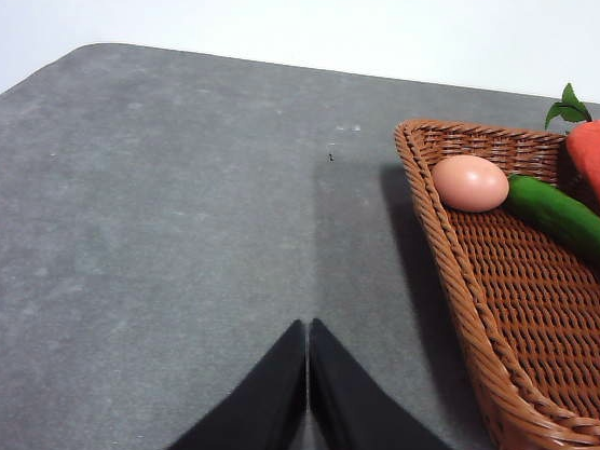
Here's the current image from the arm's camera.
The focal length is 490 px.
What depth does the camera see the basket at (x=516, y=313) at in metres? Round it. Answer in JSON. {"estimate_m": 0.30}
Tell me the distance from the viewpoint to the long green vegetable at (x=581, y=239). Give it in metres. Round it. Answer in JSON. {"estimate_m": 0.34}
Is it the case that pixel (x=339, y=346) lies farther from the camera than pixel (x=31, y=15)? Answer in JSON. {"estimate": false}
